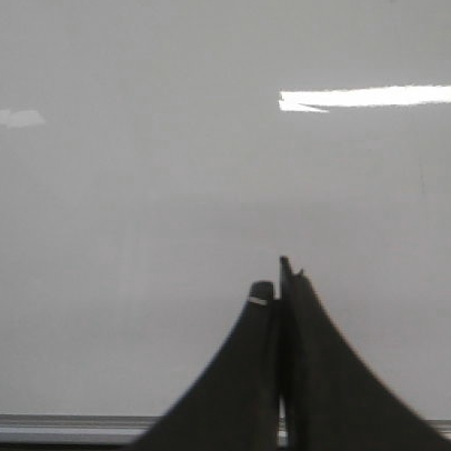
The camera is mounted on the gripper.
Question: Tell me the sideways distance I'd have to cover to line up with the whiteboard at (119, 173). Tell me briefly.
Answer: 10.7 cm left, more or less.

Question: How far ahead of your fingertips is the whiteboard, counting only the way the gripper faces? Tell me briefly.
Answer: That'd be 24.1 cm.

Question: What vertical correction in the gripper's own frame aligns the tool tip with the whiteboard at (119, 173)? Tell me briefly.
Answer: You'd move 5.8 cm down.

